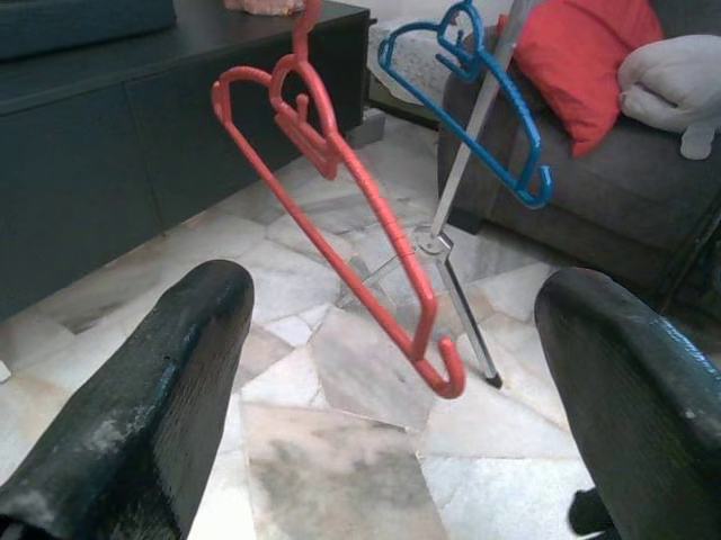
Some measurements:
camera to point [585, 108] distance pls
(A) 196.3 cm
(B) 97.2 cm
(C) 48.1 cm
(D) 396.5 cm
Answer: (B) 97.2 cm
Depth reading at point [540, 37]?
(A) 43.8 cm
(B) 95.4 cm
Answer: (B) 95.4 cm
From point [540, 37], how far is point [534, 497]?
(A) 92.0 cm
(B) 51.5 cm
(C) 293.5 cm
(D) 164.3 cm
Answer: (A) 92.0 cm
Point [534, 497] is how far from the camera?
(A) 80.4 cm
(B) 273.2 cm
(C) 148.2 cm
(D) 503.5 cm
Answer: (A) 80.4 cm
Order point [535, 65] and point [533, 146] by distance to the camera: which is closest?
(A) point [533, 146]
(B) point [535, 65]
Answer: (A) point [533, 146]
Is the distance from the camera to point [337, 383] smaller than the distance from the camera to point [626, 421]?
(A) Yes
(B) No
Answer: (B) No
